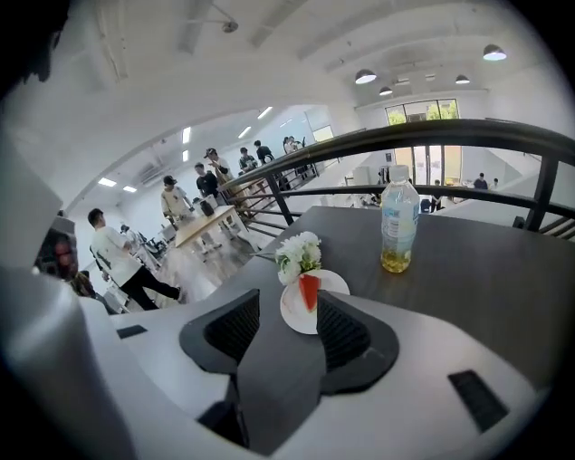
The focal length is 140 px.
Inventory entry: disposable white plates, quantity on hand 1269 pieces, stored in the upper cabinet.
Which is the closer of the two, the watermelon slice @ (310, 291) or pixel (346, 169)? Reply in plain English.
The nearer one is the watermelon slice @ (310, 291).
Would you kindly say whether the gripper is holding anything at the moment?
The gripper's jaws are apart, and it doesn't appear to be holding anything.
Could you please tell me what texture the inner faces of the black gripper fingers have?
The inner faces of the black fingers have a ridged texture of fine parallel lines.
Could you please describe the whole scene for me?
A dark tabletop in the foreground holds a white plate with a red wedge-shaped item, some white flowers and a clear bottle with yellowish liquid in it. Beyond a dark railing is a bright, white-walled indoor space with lights on the ceiling. Several people are standing or walking around tables in the background.
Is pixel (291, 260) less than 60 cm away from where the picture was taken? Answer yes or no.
yes
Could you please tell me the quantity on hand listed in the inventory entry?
The quantity on hand listed is 1269 pieces.
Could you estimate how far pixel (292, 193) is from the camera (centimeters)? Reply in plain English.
89.3 cm, roughly.
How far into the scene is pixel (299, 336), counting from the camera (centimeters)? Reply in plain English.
It's roughly 22.5 cm from the lens.
